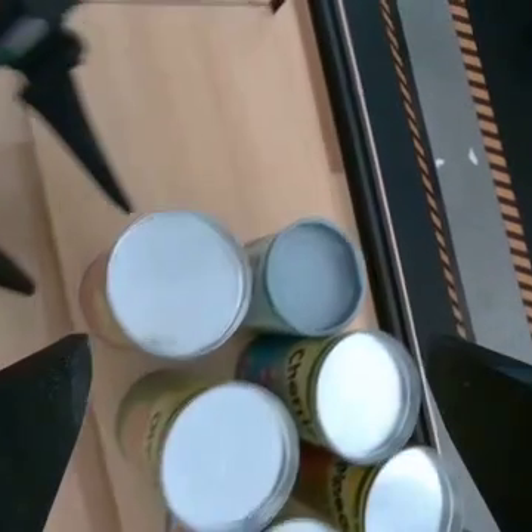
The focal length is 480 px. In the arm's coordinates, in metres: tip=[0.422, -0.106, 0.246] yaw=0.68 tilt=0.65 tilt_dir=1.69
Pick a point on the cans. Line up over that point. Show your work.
Cans: pixel (181, 284)
Going straight down, the gripper lands at: (148, 352)
Gap right in the picture ≈ 0.014 m
Gap up in the picture ≈ 0.031 m
Picture right, in the arm's axes = (cos(yaw), sin(yaw)) = (cos(0.68), sin(0.68)) = (0.778, 0.629)
Picture up, in the arm's axes = (-sin(yaw), cos(yaw)) = (-0.629, 0.778)
Move = gap right × picture right + gap up × picture up = 0.014 × (0.778, 0.629) + 0.031 × (-0.629, 0.778) = (-0.009, 0.033) m
Goal = tip + move = (0.422, -0.106) + (-0.009, 0.033) = (0.413, -0.073) m
Length of the move = √((-0.009)² + 0.033²) = 0.034 m
Lined up already (within 0.02 m)? 0.034 ≥ 0.02, so no
